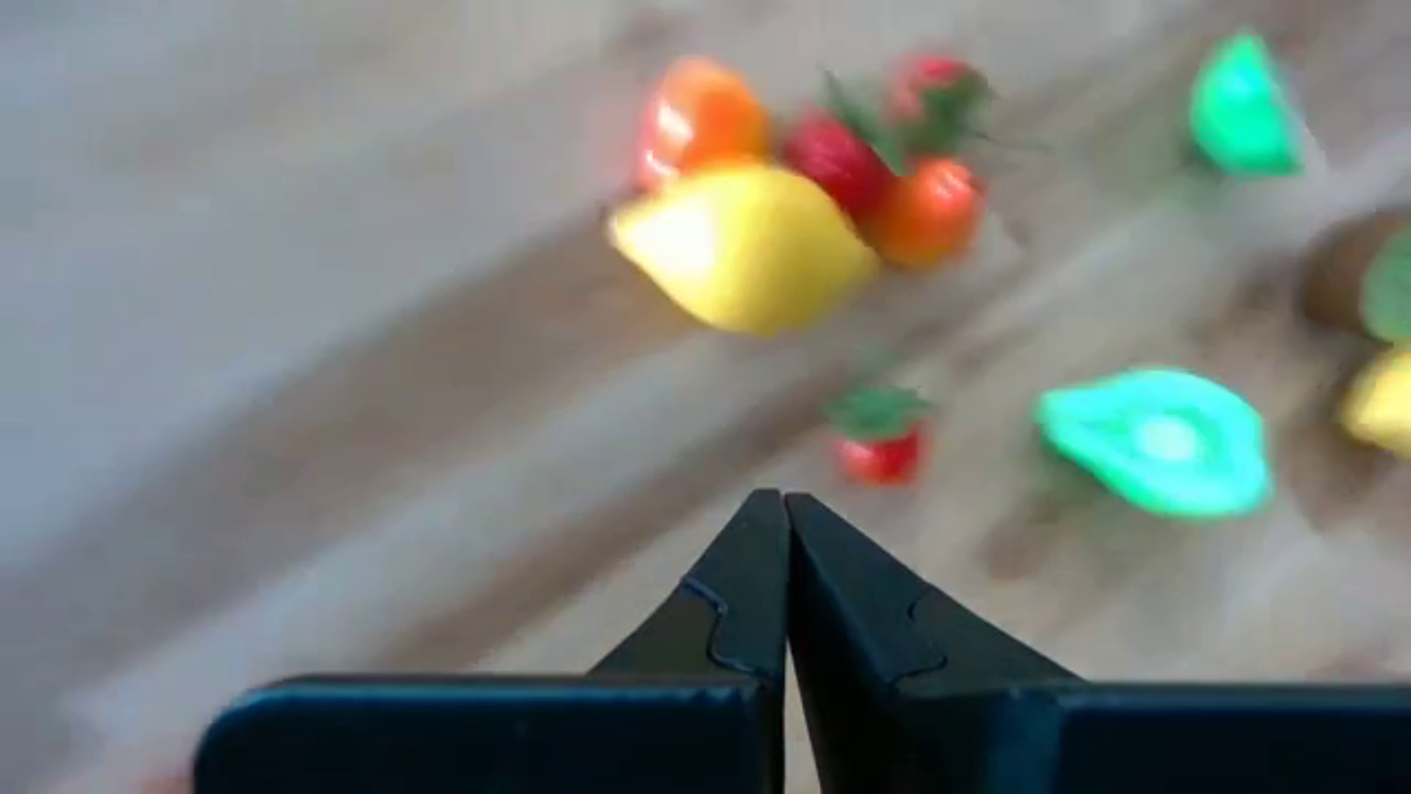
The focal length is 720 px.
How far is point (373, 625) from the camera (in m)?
0.17
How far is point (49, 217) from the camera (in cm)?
16.8
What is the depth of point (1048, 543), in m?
0.22
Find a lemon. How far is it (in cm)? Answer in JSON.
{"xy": [741, 241], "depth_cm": 17.1}
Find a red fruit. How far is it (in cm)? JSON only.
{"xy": [830, 155], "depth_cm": 19.0}
